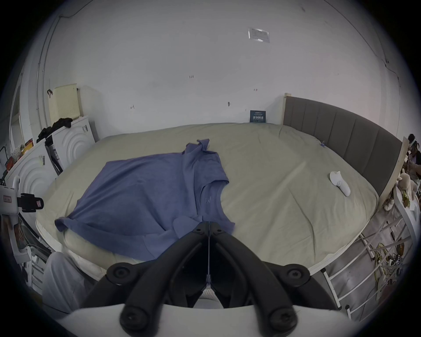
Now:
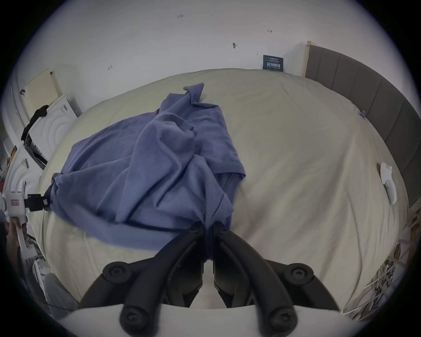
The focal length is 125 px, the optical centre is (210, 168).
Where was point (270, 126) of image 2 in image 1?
[243, 162]
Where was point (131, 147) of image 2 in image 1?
[171, 168]
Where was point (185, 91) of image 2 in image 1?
[198, 142]
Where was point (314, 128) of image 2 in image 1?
[272, 161]
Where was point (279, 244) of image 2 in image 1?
[245, 205]
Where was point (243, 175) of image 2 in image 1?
[228, 181]
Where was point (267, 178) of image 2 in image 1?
[239, 183]
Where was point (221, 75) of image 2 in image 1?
[218, 129]
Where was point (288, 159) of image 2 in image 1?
[250, 176]
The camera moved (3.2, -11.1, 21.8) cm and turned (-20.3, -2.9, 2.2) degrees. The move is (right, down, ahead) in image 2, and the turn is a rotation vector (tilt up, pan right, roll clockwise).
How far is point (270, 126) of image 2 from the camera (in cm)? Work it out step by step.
Same point in image 1: (243, 162)
Lens distortion: too large to triangulate
Estimated depth ≈ 23.0 cm
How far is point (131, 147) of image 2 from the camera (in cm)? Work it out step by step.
Same point in image 1: (171, 168)
Lens distortion: too large to triangulate
Estimated depth ≈ 22.0 cm
